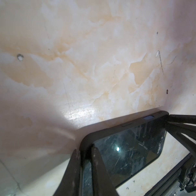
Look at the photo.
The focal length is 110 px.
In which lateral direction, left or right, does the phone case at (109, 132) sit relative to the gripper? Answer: Right for the phone case at (109, 132).
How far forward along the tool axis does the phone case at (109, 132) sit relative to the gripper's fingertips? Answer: 0.7 inches in the pointing direction.
